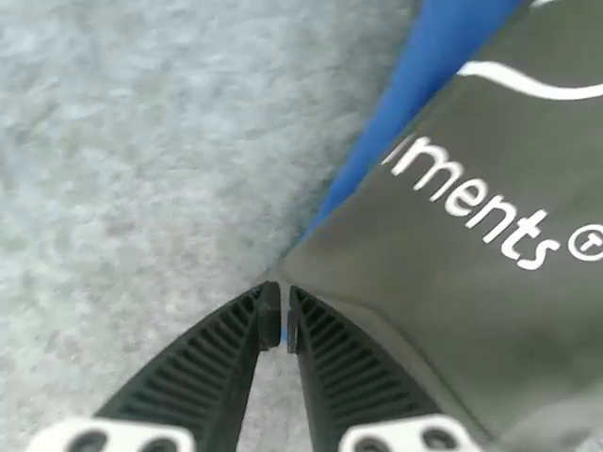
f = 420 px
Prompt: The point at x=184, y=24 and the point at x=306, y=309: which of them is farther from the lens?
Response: The point at x=184, y=24

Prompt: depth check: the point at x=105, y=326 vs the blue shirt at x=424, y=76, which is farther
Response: The point at x=105, y=326

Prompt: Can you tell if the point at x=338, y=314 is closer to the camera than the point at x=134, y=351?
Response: Yep

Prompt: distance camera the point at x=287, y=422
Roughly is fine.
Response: About 0.21 m

